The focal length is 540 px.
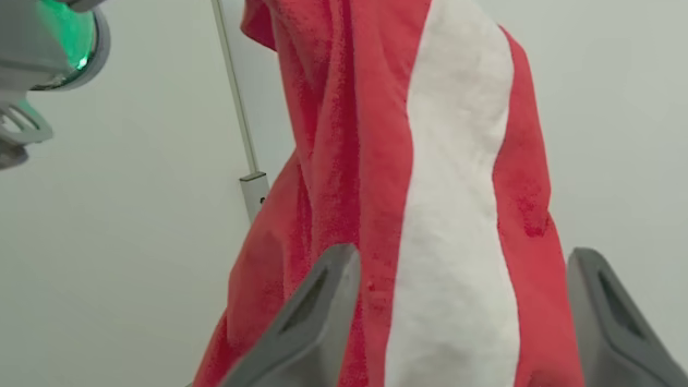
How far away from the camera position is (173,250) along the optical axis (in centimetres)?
88.4

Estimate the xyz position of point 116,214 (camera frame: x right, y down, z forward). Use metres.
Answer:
(-0.305, 0.030, 0.819)

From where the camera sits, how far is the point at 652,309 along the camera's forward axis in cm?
65.9

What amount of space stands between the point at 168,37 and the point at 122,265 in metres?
0.335

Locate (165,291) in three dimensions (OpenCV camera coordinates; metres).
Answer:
(-0.263, 0.149, 0.876)

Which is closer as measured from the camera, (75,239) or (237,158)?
(75,239)

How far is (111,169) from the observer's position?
0.813 meters

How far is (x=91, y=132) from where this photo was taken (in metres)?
0.794

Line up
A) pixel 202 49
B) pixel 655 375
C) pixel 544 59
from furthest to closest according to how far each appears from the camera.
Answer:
pixel 202 49
pixel 544 59
pixel 655 375

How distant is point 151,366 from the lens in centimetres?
86.3

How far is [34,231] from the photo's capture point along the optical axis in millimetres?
749

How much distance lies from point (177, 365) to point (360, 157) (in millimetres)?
840

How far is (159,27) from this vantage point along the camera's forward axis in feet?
2.820

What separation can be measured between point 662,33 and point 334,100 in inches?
22.44

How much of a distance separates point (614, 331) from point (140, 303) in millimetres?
849

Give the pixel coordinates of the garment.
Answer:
[448,230]

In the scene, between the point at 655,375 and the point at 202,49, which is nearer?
the point at 655,375

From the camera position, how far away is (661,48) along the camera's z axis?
56.3 centimetres
